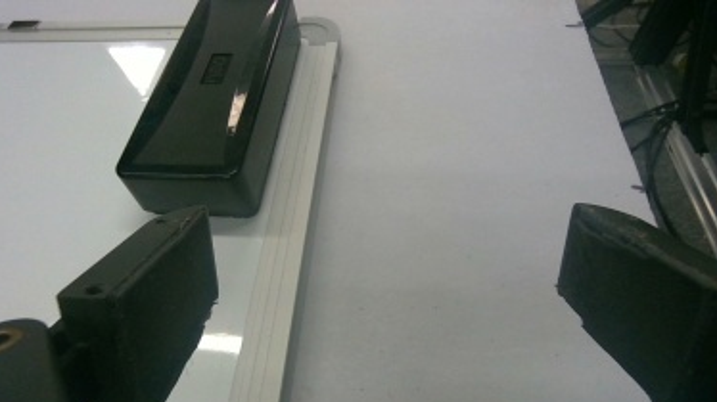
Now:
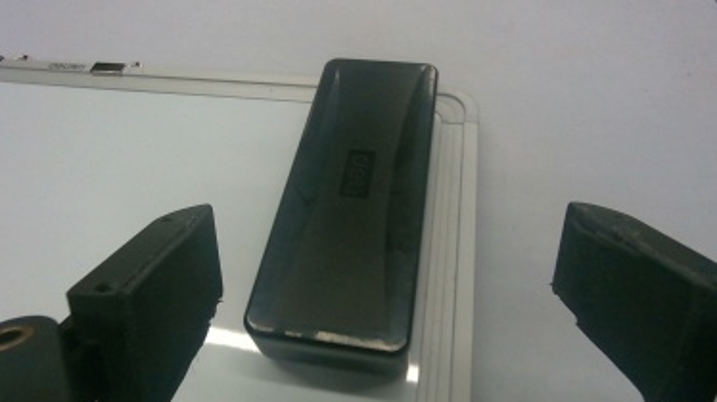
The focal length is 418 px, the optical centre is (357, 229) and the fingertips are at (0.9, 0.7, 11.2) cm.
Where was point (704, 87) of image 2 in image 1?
[533, 7]
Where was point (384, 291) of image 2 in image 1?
[226, 140]
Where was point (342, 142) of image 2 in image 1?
[207, 48]
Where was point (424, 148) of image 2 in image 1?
[273, 46]
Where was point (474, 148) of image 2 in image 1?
[332, 59]
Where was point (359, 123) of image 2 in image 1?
[223, 34]
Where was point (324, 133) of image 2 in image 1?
[194, 43]
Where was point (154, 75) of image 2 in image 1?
[66, 28]
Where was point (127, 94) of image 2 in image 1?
[42, 45]
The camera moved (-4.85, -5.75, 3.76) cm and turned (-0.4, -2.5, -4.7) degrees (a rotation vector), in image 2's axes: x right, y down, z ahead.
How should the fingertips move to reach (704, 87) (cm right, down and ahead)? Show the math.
Match in image 1: (533, 7)
Lens distortion: small
Corrected for the turn = (533, 7) rotated by (0.4, 2.5, 4.7) degrees = (574, 15)
Disparity in x = 574 - 704 = -130 px
Pixels from centre = 574 - 357 = 217 px
Depth = (focal length · move right - pixels from centre · move ahead) / disparity = (418 · (-4.85) - 217 · 3.76) / (-130) = (-2027.3 - 815.92) / (-130) = -2843.22 / (-130) = 21.9 cm
Right of the camera ≈ 18.4 cm
Down from the camera ≈ -7.5 cm
From the fingertips = (right, down, depth) - fingertips = (18.4, -7.5, 21.9) - (0.9, 0.7, 11.2) = (17.5, -8.2, 10.7) cm
Is that point where the fingertips would close? no
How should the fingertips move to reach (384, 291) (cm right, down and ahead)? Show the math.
Match in image 1: (226, 140)
Lens distortion: small
Corrected for the turn = (226, 140) rotated by (0.4, 2.5, 4.7) degrees = (253, 128)
Disparity in y = 128 - 291 = -163 px
Pixels from centre = 128 - 229 = -101 px
Depth = (focal length · move down - pixels from centre · move ahead) / disparity = (418 · (-5.75) - (-101) · 3.76) / (-163) = (-2403.5 - (-379.76)) / (-163) = -2023.74 / (-163) = 12.4 cm
Right of the camera = (x - centre x) · depth / focal length = (384 - 357) · 12.4 / 418 = 0.8 cm
Down from the camera = (y - centre y) · depth / focal length = (291 - 229) · 12.4 / 418 = 1.8 cm
From the fingertips = (right, down, depth) - fingertips = (0.8, 1.8, 12.4) - (0.9, 0.7, 11.2) = (-0.1, 1.1, 1.2) cm
Is that point where the fingertips would close? maybe
